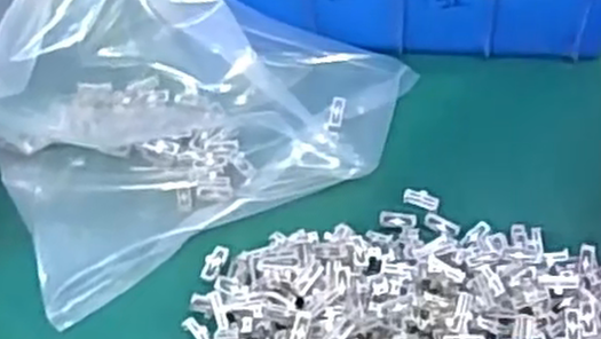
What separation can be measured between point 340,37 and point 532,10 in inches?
3.95

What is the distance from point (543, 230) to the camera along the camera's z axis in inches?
14.56

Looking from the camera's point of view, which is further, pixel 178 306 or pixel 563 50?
pixel 563 50

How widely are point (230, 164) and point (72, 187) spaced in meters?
0.072

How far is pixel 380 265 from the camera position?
35.3cm

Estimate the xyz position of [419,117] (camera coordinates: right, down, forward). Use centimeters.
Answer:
(6.0, -2.6, 41.6)

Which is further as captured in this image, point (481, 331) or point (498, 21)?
point (498, 21)

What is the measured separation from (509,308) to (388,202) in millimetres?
82

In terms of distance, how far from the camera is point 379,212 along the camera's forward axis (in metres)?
0.381

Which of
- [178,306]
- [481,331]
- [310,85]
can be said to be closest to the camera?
[481,331]

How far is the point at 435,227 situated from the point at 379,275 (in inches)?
1.73

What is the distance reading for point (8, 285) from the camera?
0.372 meters

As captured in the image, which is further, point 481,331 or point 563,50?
point 563,50

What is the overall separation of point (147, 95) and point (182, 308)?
11.7 centimetres

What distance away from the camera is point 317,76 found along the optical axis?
1.394 feet

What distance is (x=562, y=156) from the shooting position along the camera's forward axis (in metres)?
0.395

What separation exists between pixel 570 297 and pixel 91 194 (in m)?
0.216

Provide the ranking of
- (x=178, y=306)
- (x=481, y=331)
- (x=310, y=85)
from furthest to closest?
(x=310, y=85), (x=178, y=306), (x=481, y=331)

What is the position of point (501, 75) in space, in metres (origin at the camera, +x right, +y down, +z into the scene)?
(0.107, -0.050, 0.434)

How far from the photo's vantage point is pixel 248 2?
42.0 cm

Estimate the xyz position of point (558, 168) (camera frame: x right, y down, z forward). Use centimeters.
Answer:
(12.3, 0.0, 39.1)

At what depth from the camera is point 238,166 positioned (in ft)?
1.307

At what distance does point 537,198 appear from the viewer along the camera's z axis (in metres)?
0.381
